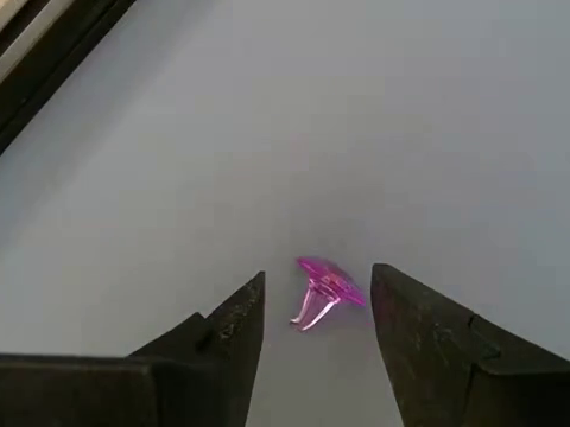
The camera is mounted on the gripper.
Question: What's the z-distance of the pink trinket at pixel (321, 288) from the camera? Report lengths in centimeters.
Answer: Roughly 12.1 centimeters.

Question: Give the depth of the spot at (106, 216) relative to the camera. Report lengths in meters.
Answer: Roughly 0.130 meters.

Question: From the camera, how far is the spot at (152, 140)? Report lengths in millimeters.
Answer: Roughly 132 millimeters.

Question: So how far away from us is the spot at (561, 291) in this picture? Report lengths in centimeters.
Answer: Roughly 11.7 centimeters.

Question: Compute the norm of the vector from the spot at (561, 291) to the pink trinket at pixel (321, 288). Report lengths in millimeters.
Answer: Roughly 72 millimeters.

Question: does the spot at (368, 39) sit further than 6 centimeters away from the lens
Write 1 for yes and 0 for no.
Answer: 1

